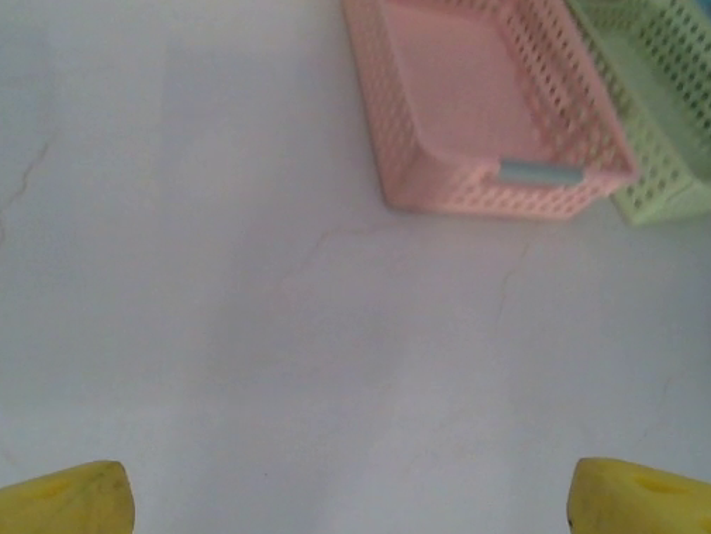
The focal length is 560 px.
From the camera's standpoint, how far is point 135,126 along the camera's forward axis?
420 millimetres

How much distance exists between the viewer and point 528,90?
59.1 cm

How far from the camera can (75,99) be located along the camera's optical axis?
41.3cm

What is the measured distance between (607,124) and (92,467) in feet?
1.666

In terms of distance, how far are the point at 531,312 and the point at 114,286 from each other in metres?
0.323

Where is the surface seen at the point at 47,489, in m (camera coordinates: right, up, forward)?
(-0.045, -0.033, 0.079)

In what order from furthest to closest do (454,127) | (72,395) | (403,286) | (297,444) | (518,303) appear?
(454,127), (518,303), (403,286), (297,444), (72,395)

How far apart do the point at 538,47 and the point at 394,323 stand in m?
0.358

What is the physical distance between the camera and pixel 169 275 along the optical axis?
0.372m

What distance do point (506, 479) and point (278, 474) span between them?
0.161 meters

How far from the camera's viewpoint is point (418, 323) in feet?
1.382

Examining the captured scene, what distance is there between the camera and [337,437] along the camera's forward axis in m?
0.357

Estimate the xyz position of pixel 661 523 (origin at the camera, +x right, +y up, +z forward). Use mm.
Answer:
(38, -32, 69)

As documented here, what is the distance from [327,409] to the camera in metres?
0.364

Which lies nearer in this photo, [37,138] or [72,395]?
[72,395]

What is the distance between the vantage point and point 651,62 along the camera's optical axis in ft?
2.360

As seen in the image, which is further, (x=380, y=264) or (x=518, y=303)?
(x=518, y=303)

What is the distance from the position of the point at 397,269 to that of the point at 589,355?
0.178 m

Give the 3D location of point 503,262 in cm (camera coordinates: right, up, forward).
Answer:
(12.7, 0.3, 48.0)

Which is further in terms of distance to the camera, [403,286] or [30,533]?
[403,286]

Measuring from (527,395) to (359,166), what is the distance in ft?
0.752

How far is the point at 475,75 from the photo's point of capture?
1.928 ft

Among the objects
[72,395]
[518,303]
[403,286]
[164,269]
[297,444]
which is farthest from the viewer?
[518,303]
